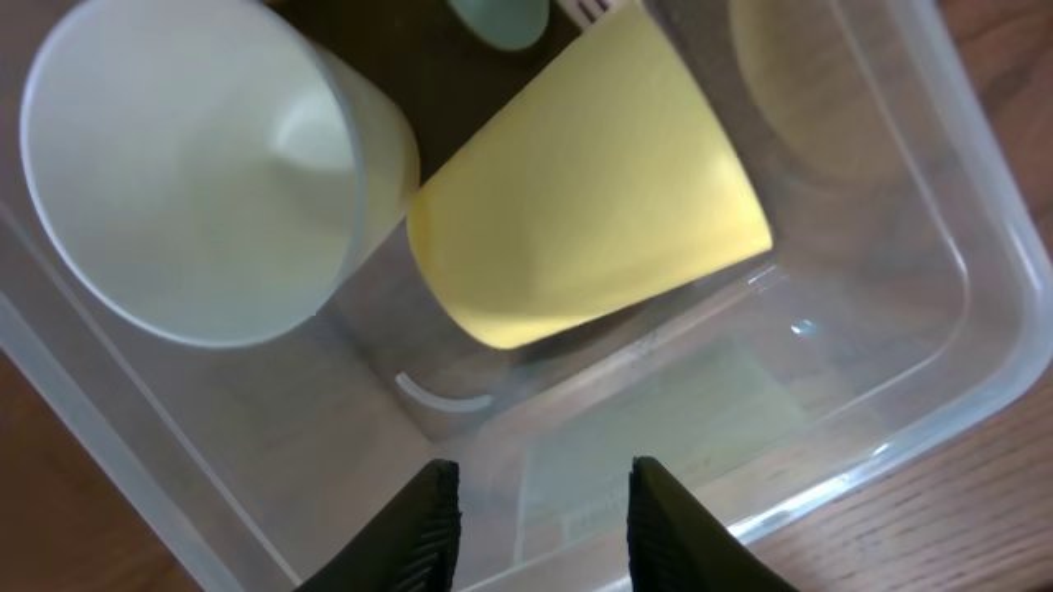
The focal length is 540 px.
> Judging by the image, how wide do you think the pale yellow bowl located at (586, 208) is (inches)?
approx. 3.3in
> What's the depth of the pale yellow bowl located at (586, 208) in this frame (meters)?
approx. 0.128m
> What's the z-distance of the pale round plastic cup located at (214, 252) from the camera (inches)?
approx. 5.6in
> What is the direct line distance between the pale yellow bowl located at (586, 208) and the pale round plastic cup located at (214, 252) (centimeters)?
approx. 9.9cm
